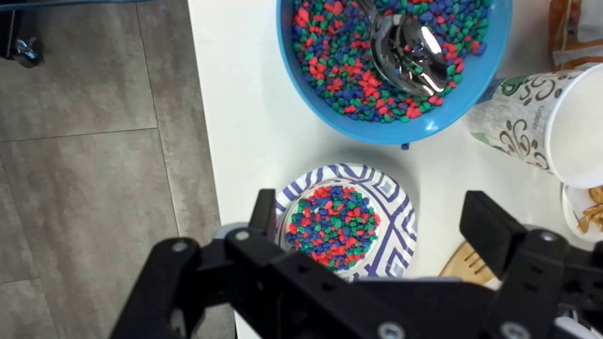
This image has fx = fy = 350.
[request] Is the spoon @ x=409, y=54 in front of point x=131, y=298, as seen from the camera? Reply YES or NO.
[reply] NO.
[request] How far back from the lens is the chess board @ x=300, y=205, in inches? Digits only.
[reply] Can't see any chess board.
[request] Figure out whether point x=19, y=265 or point x=468, y=230 is nearer the camera.
[reply] point x=468, y=230
[request] Report the depth value at point x=84, y=74. Answer in inches. Digits only.
[reply] 40.6
